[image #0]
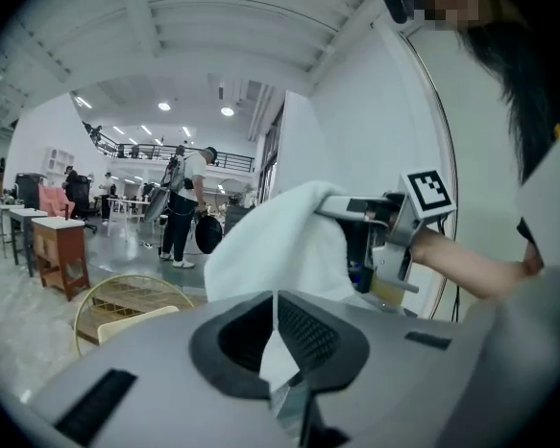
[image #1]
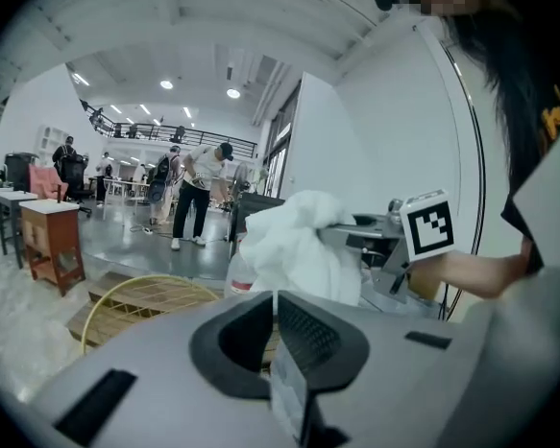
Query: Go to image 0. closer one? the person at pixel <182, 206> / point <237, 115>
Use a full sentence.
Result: Looking at the person at pixel <182, 206> and point <237, 115>, what sits nearer the lens is the person at pixel <182, 206>.
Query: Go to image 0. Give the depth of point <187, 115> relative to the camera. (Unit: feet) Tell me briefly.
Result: The camera sees point <187, 115> at a depth of 15.6 feet.
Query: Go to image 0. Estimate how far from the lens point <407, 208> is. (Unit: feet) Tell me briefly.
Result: The distance between the lens and point <407, 208> is 0.5 feet.
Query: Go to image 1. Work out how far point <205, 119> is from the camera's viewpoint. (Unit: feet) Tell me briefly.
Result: The distance from the camera to point <205, 119> is 17.1 feet.
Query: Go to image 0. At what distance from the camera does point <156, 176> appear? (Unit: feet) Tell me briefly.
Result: The distance from the camera to point <156, 176> is 17.3 feet.
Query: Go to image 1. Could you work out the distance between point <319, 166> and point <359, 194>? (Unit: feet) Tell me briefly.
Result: From point <319, 166> to point <359, 194> it is 2.3 feet.
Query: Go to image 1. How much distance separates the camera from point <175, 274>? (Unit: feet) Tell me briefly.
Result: The distance between the lens and point <175, 274> is 3.7 feet.
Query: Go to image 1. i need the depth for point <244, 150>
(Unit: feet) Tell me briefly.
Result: Point <244, 150> is at a depth of 20.4 feet.
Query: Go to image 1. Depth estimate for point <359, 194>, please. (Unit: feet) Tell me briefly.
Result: The camera sees point <359, 194> at a depth of 3.3 feet.
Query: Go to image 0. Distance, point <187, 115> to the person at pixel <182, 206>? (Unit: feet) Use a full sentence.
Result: distance from point <187, 115> to the person at pixel <182, 206> is roughly 20.6 feet
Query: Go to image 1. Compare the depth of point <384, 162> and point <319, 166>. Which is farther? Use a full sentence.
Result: Out of point <384, 162> and point <319, 166>, the one further from the camera is point <319, 166>.
